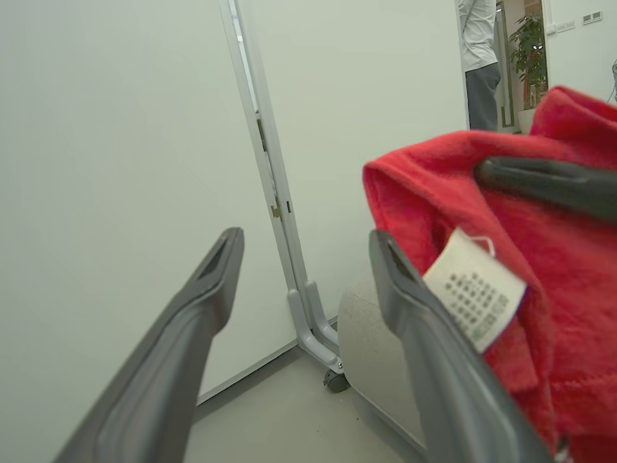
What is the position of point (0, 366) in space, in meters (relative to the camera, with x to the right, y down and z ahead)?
(-0.608, 0.269, 0.572)

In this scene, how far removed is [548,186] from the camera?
0.325 feet

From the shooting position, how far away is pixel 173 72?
0.71 metres

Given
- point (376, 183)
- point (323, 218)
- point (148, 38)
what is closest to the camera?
point (376, 183)

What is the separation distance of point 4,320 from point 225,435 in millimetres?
556

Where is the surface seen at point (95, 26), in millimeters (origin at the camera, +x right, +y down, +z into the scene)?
(-445, -430, 604)

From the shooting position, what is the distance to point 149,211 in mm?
707

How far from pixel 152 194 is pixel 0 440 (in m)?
0.59

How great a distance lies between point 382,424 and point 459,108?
1.27 metres

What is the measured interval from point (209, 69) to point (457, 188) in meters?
0.81

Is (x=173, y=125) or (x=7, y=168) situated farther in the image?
(x=173, y=125)

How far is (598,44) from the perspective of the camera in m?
3.06

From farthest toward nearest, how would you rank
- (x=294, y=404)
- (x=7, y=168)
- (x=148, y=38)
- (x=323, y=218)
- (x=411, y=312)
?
(x=323, y=218), (x=294, y=404), (x=148, y=38), (x=7, y=168), (x=411, y=312)

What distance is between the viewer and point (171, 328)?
0.229 ft

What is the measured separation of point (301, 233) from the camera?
958 mm

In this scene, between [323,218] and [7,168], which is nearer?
[7,168]

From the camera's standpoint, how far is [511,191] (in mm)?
103

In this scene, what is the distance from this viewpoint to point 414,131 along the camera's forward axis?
3.983 ft

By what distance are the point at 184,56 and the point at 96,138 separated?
28.2cm

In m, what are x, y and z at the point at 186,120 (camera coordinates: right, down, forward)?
(-0.294, -0.267, 0.732)

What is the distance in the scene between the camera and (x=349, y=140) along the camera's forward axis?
40.57 inches

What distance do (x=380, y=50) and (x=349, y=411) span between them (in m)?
1.12

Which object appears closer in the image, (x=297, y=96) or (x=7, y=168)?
(x=7, y=168)
